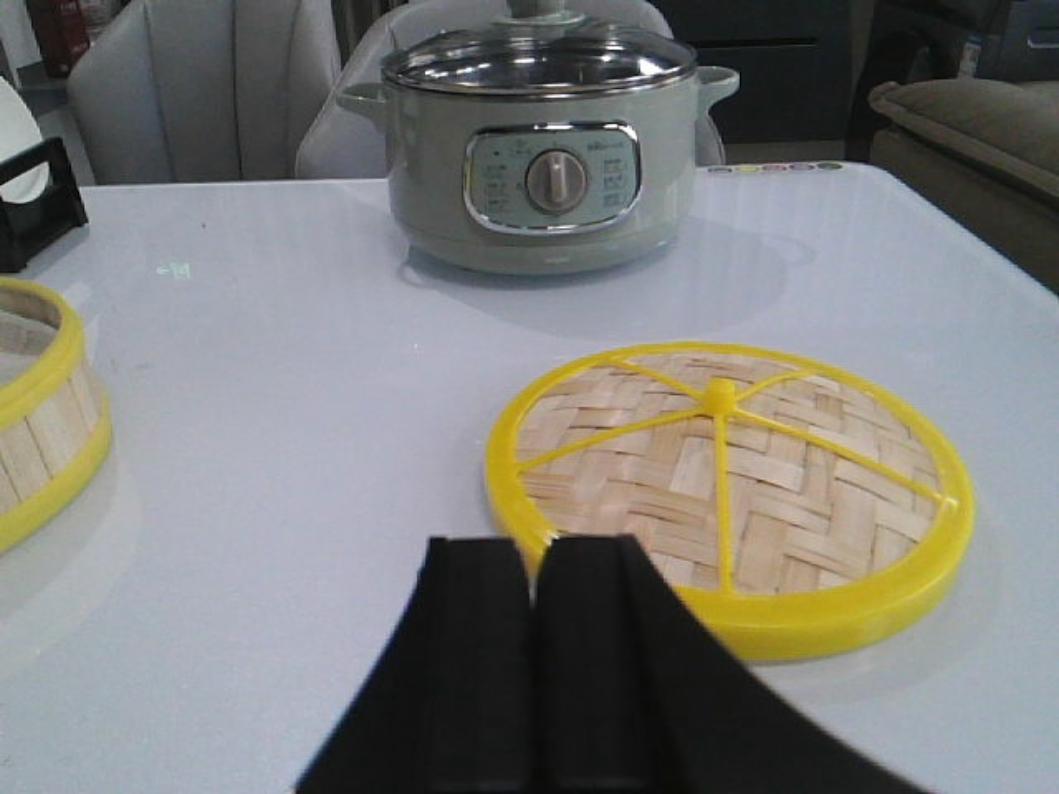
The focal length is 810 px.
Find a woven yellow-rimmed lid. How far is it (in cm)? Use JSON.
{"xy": [796, 500], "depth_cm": 33.9}
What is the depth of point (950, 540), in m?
0.33
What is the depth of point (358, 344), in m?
0.54
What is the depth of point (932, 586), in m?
0.32
